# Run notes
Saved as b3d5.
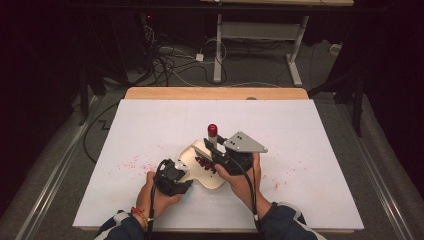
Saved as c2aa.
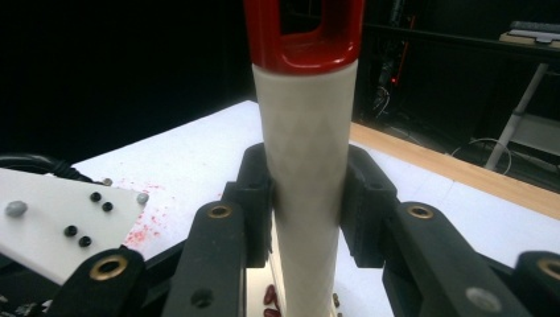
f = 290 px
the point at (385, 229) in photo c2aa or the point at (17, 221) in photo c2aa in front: point at (385, 229) in photo c2aa
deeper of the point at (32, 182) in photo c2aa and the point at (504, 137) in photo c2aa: point at (504, 137) in photo c2aa
